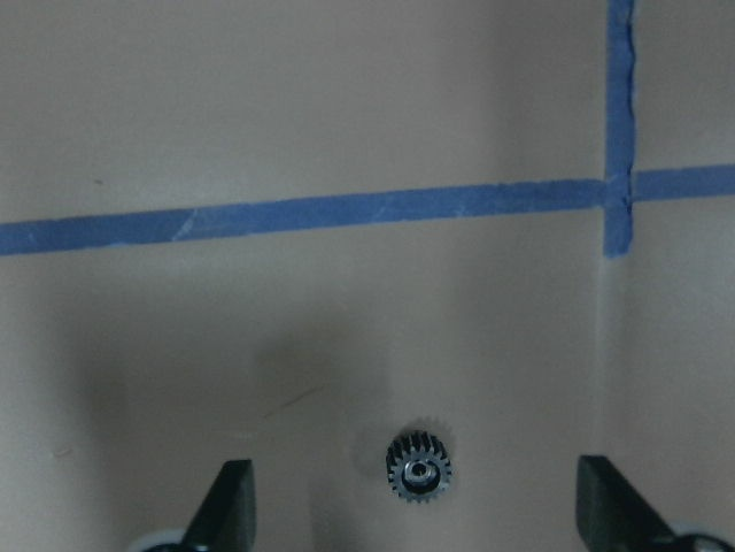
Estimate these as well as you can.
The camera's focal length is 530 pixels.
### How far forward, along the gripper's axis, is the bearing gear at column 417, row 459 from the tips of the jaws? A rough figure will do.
0.02 m.

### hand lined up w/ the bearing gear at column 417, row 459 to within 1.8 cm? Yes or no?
Yes.

